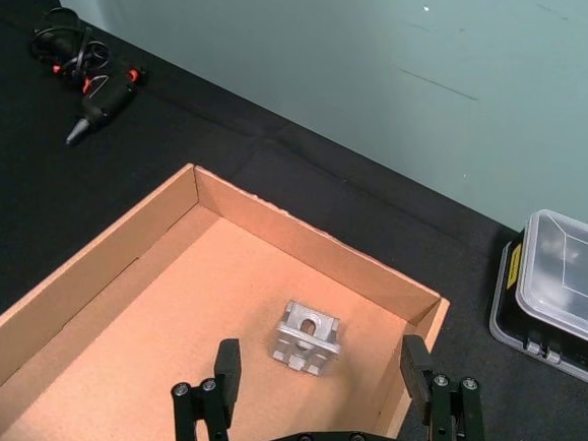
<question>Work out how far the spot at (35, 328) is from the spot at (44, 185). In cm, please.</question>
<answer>~14.0 centimetres</answer>
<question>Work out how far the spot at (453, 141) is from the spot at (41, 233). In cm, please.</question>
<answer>~55.7 centimetres</answer>
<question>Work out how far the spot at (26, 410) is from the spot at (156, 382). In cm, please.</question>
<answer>~6.8 centimetres</answer>
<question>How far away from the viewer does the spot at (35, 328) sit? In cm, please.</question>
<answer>~22.4 centimetres</answer>
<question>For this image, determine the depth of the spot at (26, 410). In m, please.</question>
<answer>~0.214 metres</answer>
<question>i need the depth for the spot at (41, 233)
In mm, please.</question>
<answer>~289 millimetres</answer>
